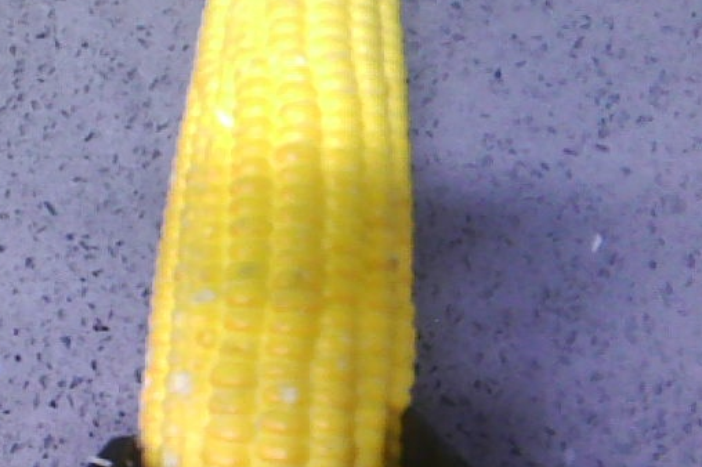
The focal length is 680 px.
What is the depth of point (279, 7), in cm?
12.5
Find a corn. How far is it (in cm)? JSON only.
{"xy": [279, 364], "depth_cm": 10.4}
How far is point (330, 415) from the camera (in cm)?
10.4
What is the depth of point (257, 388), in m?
0.10
